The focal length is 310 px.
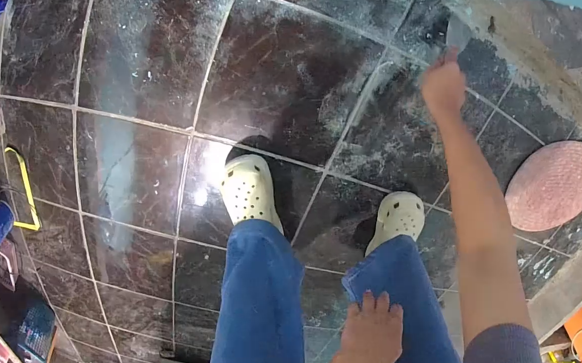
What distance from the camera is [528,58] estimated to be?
0.511 metres

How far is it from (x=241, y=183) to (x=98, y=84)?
396 millimetres

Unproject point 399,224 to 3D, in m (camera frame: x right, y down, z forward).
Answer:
(0.250, 0.098, 0.683)

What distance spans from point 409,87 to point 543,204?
24.37 inches

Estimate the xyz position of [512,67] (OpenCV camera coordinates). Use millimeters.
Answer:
(477, -276, 529)

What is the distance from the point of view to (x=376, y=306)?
40.0 cm

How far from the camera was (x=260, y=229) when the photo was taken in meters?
0.621

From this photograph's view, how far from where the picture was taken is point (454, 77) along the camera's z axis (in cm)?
40.4

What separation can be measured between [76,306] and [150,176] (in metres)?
0.755

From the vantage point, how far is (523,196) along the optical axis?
0.711 metres

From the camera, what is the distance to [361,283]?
677 mm

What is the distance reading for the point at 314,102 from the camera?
23.70 inches

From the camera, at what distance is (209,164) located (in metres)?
0.676

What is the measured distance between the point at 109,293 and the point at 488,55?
128.5 centimetres

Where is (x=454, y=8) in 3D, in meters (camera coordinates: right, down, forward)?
(0.296, -0.352, 0.472)

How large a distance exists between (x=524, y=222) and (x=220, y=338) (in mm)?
921

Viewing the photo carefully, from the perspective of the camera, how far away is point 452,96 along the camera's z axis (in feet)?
1.306

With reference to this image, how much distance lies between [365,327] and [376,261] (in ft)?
1.079
